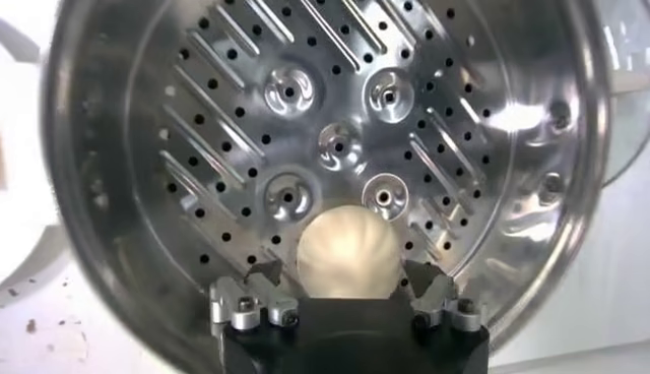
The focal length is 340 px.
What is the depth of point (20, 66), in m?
0.162
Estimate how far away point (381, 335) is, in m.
0.139
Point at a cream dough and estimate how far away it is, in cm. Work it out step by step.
Pixel: (348, 249)
Endpoints: (298, 252), (398, 252)
Span in pixels = 398 - 298 = 100 px
Real span ~ 7.4 cm
Distance = focal length * real span / span in pixels = 340 * 7.4 / 100 = 25.2 cm
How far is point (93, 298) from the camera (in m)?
0.370
